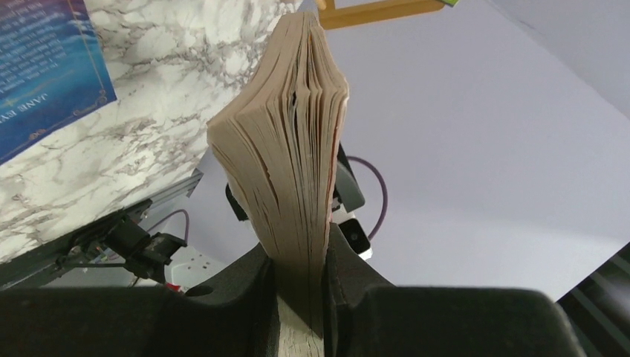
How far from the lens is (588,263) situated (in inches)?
30.75

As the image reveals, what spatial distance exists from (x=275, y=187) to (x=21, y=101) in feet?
0.904

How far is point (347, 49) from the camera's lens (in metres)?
0.747

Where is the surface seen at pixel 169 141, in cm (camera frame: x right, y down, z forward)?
(-27.7, -7.6, 59.5)

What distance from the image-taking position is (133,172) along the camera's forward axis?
0.552 meters

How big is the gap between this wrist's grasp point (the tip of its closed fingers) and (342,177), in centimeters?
15.5

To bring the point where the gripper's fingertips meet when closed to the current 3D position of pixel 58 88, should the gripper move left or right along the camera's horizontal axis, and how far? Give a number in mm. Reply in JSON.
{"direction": "left", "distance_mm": 207}

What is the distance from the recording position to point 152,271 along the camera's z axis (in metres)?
0.583

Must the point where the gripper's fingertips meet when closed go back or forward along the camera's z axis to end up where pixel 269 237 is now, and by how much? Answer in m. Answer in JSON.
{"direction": "back", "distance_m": 0.054}

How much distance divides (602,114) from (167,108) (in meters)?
0.883

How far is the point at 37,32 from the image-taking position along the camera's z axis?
0.218 m

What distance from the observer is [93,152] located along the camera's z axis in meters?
0.417

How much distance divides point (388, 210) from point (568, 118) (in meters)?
0.449

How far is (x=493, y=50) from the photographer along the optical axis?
2.297 ft

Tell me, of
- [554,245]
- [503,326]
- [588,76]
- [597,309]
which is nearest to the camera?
[503,326]

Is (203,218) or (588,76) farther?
(203,218)

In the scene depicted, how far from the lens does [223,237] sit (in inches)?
37.11

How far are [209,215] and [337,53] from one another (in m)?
0.567

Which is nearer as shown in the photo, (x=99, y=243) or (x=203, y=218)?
(x=99, y=243)

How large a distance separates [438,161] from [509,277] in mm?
359

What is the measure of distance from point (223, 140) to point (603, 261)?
1018mm

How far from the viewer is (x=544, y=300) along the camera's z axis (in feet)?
0.110

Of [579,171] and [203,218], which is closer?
[579,171]

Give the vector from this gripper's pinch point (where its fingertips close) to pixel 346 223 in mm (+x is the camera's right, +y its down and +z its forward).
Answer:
(39, 26, 206)

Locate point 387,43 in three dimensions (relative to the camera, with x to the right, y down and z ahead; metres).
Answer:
(0.158, -0.317, 0.731)

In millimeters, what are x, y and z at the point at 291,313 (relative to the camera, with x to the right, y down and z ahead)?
(-9, 44, 107)

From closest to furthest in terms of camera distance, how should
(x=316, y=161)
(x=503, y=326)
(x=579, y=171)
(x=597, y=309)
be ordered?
(x=503, y=326) < (x=316, y=161) < (x=579, y=171) < (x=597, y=309)
